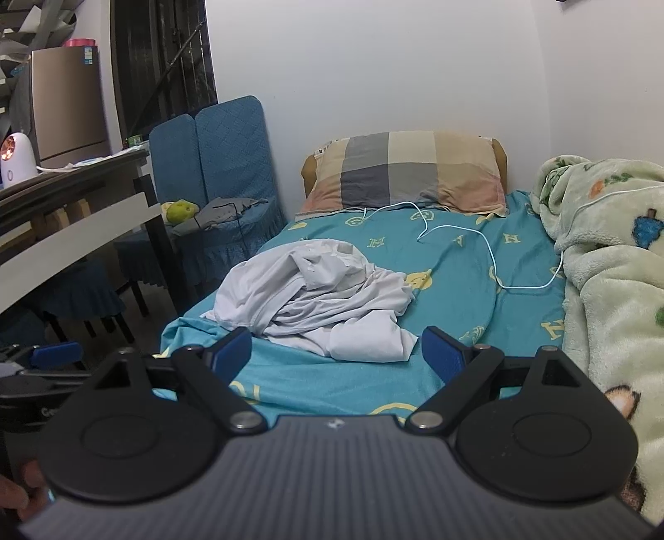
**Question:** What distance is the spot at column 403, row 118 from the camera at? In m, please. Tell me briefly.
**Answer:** Estimated at 1.19 m.

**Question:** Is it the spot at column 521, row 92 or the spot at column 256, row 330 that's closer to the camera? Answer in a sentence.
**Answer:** That's the spot at column 256, row 330.

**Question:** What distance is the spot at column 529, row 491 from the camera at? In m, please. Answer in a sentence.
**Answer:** I'd say 0.03 m.

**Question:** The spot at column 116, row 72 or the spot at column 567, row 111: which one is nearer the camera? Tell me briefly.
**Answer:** Looks like the spot at column 567, row 111.

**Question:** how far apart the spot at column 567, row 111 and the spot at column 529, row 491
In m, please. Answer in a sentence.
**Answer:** I'd say 1.35 m.

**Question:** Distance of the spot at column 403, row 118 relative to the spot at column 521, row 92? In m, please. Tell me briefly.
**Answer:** Close to 0.56 m.

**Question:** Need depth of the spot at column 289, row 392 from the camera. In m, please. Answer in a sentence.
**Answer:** I'd estimate 0.35 m.

